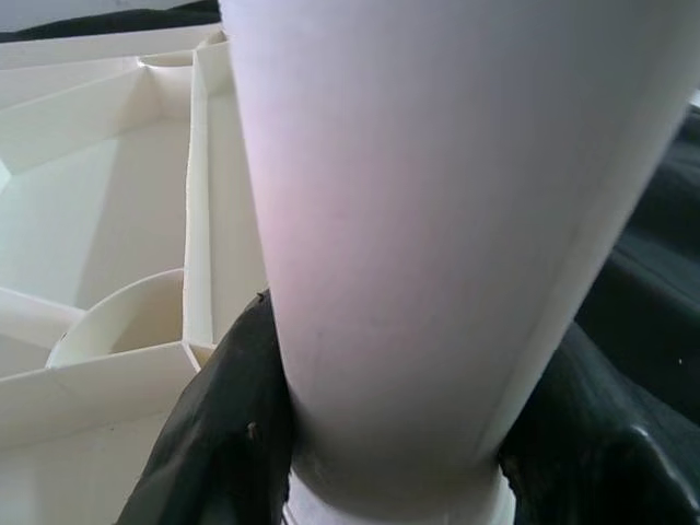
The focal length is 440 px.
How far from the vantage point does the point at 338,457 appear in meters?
0.065

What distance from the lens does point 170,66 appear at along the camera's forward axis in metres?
0.278

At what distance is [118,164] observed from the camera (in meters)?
0.234

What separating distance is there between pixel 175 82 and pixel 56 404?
0.697 ft

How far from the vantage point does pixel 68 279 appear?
16.2 cm

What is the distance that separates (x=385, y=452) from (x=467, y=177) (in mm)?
39

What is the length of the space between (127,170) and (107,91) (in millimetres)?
74

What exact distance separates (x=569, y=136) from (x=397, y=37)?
20 mm

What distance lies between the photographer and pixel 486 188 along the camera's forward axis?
48 mm

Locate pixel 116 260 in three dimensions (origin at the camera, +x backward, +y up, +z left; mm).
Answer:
(-170, -2, 91)

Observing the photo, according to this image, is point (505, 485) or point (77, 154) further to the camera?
point (77, 154)

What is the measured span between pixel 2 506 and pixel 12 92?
0.264 m

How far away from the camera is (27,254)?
0.175 m

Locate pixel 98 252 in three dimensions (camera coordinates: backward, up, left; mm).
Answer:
(-176, 2, 102)

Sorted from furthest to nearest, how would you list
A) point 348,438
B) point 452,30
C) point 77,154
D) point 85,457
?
point 77,154
point 85,457
point 348,438
point 452,30

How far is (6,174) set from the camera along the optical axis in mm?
219

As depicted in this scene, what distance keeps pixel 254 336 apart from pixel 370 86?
0.039 m

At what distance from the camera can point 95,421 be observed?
117mm

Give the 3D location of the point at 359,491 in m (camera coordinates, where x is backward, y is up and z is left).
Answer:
(-0.068, -0.037, -0.001)

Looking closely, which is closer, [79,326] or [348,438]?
[348,438]

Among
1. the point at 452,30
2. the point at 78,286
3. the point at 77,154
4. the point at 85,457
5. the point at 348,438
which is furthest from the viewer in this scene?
the point at 77,154

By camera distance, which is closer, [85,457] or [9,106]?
[85,457]

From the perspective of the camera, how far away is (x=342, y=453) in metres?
0.064
